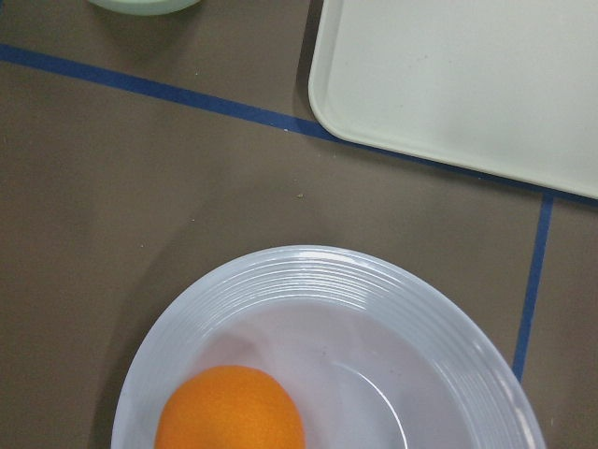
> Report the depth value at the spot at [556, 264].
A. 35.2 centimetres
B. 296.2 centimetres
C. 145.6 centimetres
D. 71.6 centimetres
A
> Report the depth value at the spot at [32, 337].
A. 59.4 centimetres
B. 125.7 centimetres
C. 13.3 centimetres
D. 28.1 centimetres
D
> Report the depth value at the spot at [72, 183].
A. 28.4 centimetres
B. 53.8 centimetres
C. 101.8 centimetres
A
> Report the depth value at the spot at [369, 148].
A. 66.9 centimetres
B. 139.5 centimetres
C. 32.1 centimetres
C
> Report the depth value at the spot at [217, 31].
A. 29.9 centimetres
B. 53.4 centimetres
A
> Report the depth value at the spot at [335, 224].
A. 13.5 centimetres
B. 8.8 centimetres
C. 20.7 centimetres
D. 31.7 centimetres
D
